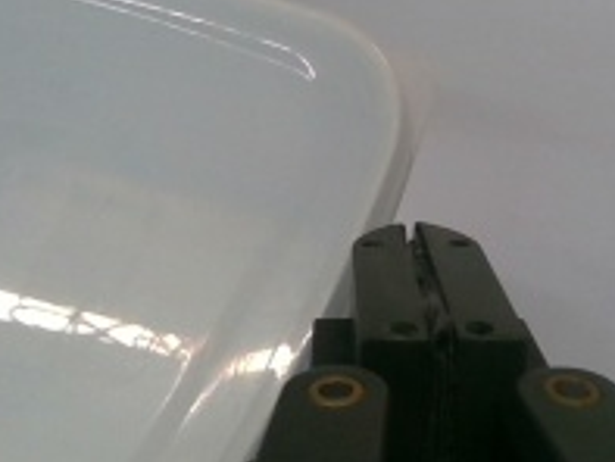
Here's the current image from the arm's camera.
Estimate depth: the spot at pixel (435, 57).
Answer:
about 8.1 inches
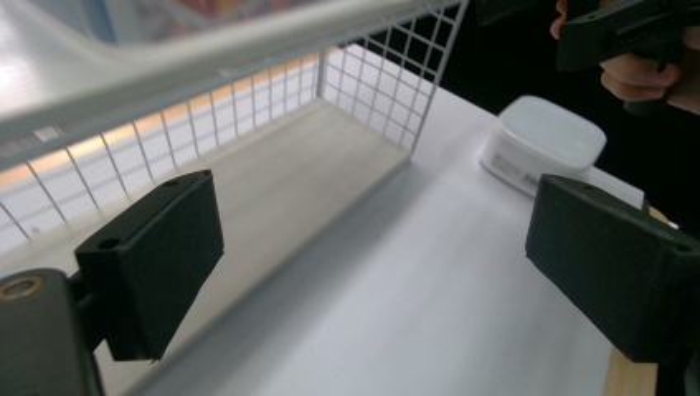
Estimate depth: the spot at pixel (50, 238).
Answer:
about 11.1 inches
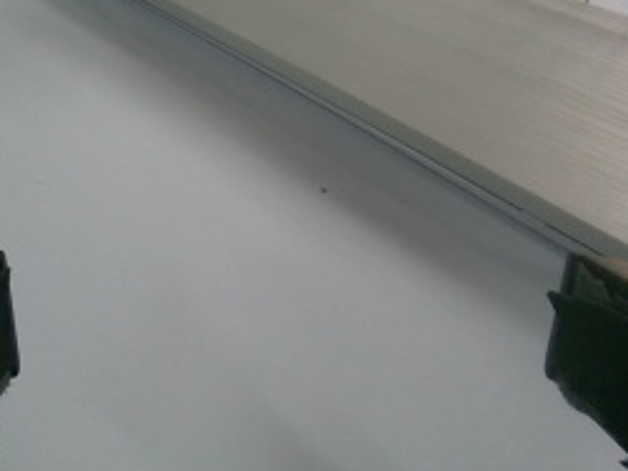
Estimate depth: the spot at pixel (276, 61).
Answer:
about 10.7 inches
